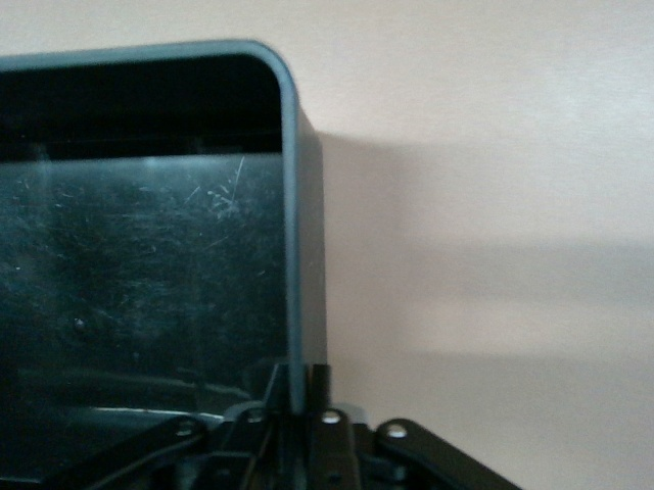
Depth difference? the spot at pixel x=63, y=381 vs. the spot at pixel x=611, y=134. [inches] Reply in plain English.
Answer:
Depth-wise, the spot at pixel x=63, y=381 exceeds the spot at pixel x=611, y=134 by 2.3 inches.
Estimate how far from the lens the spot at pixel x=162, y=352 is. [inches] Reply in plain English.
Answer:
The spot at pixel x=162, y=352 has a depth from the camera of 9.1 inches.
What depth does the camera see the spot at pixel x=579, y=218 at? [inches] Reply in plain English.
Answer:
The distance between the lens and the spot at pixel x=579, y=218 is 7.6 inches.
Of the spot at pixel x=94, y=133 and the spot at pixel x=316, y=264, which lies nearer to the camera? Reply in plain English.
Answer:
Comparing how far the spot at pixel x=94, y=133 and the spot at pixel x=316, y=264 are from the camera, the nearer is the spot at pixel x=316, y=264.
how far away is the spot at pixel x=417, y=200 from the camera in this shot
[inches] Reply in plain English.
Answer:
The camera sees the spot at pixel x=417, y=200 at a depth of 7.9 inches.
